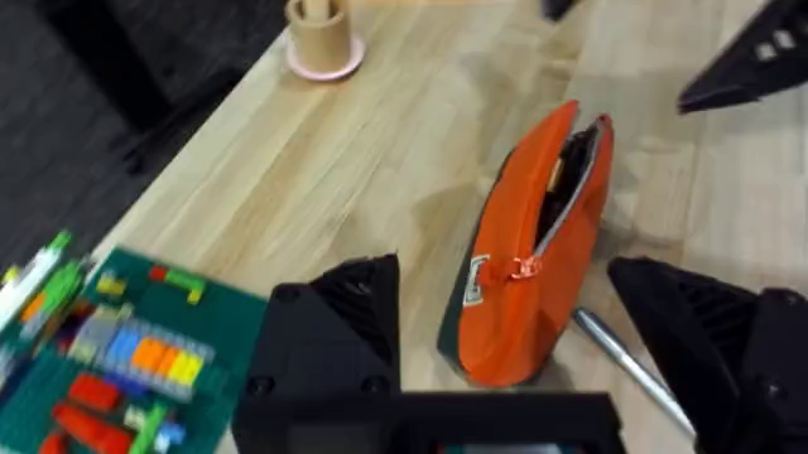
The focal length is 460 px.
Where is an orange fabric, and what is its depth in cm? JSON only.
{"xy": [511, 323], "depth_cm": 27.5}
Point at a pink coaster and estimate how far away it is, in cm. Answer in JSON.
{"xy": [357, 46], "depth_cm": 48.8}
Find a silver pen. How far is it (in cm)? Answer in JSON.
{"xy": [587, 320], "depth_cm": 35.0}
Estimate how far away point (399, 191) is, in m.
0.414
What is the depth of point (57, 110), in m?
1.601
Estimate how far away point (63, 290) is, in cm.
26.4
